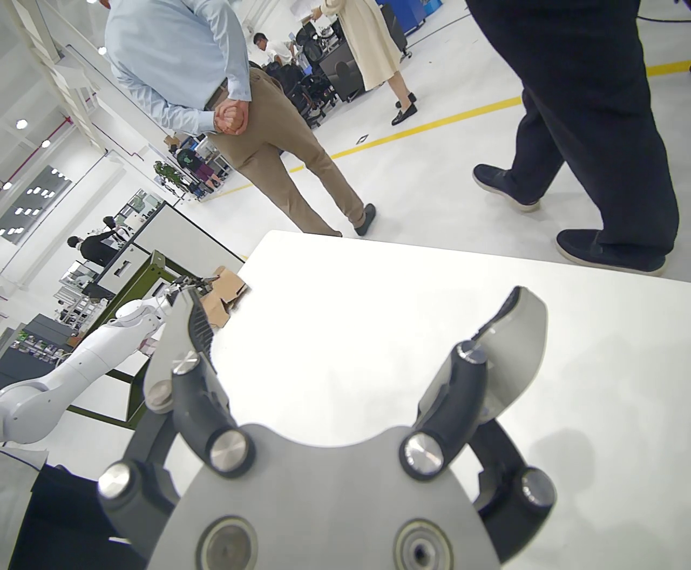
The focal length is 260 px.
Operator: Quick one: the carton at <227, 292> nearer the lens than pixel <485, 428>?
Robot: no
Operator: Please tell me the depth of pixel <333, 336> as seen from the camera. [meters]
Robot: Its depth is about 0.416 meters.
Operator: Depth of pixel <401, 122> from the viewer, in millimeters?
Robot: It's roughly 2297 millimeters from the lens.
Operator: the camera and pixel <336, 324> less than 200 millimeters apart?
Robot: no
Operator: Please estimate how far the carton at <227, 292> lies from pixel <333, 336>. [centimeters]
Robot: roughly 41.7 centimeters
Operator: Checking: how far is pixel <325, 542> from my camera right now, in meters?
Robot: Somewhere near 0.043 meters.
